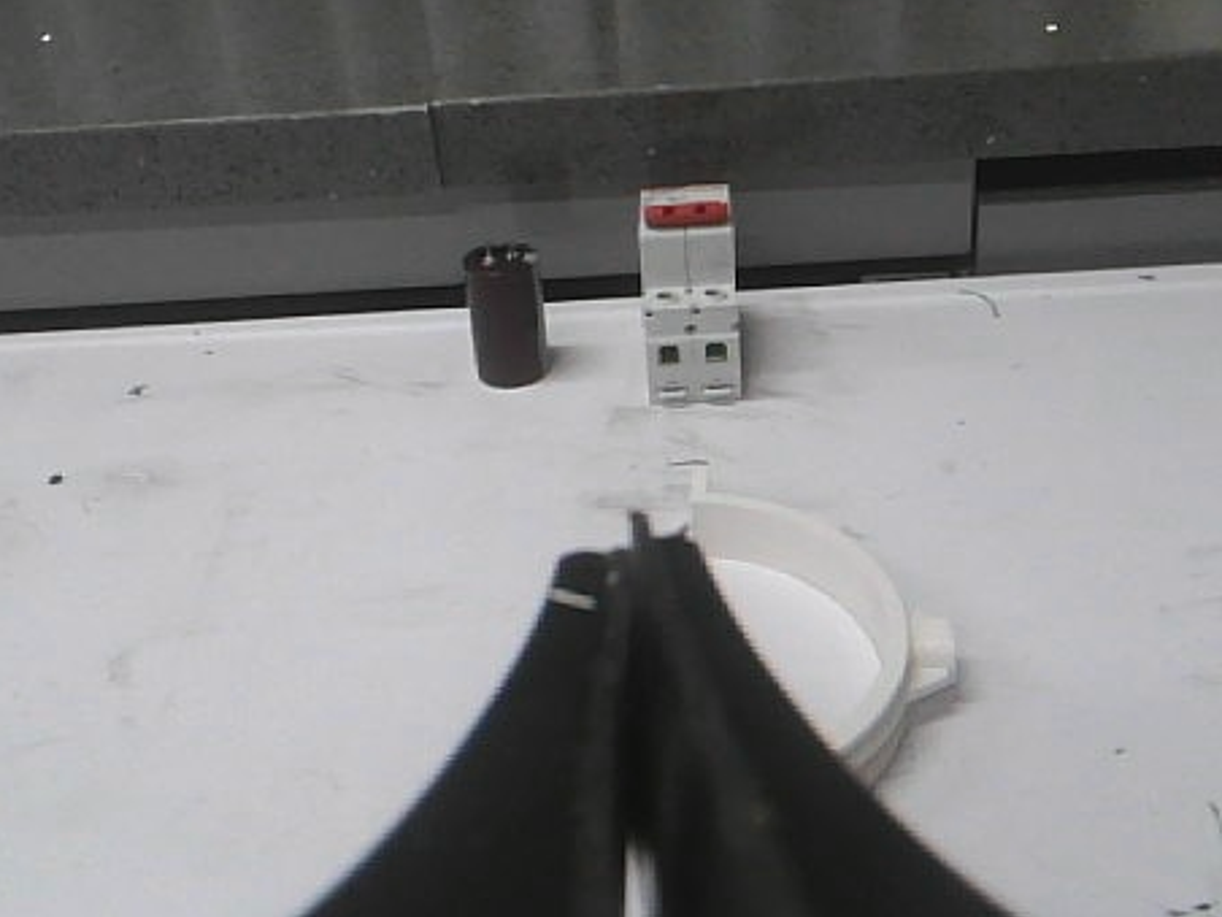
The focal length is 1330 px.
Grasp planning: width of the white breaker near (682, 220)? ~3.4 cm
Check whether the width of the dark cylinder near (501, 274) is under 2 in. yes
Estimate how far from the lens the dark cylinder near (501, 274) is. ~50.6 cm
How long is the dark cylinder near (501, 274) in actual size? ~5.7 cm
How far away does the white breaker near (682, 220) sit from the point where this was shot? ~48.9 cm
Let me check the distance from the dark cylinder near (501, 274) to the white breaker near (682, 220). ~7.3 cm
